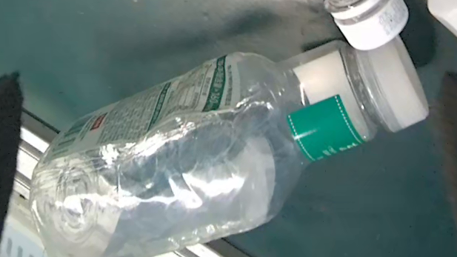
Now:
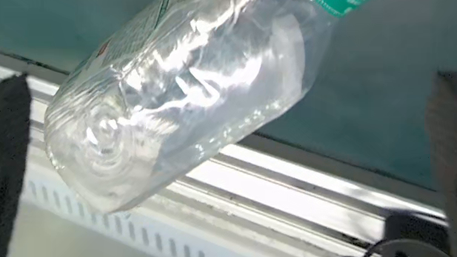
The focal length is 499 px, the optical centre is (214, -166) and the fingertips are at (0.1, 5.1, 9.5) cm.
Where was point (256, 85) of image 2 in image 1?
[234, 203]
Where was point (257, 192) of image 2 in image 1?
out of view
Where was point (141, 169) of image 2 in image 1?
[100, 238]
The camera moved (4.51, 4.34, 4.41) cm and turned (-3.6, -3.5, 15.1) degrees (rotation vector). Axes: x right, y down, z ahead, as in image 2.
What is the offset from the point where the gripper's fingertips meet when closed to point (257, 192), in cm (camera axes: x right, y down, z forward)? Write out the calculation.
In image 1: out of view, so can't triangulate
Depth ≈ 29.7 cm
Right of the camera ≈ 2.5 cm
Down from the camera ≈ 20.0 cm
From the fingertips = (right, down, depth) - fingertips = (2.5, 20.0, 29.7) - (0.1, 5.1, 9.5) = (2.4, 14.9, 20.2) cm
Between the fingers? no
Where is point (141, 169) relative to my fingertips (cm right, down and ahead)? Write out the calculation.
In image 1: (100, 238)
Lens distortion: small, but non-square pixels can throw off triangulation
Depth ≈ 21.4 cm
Right of the camera ≈ -3.1 cm
Down from the camera ≈ 13.5 cm
From the fingertips = (right, down, depth) - fingertips = (-3.1, 13.5, 21.4) - (0.1, 5.1, 9.5) = (-3.2, 8.4, 11.9) cm
Between the fingers? no
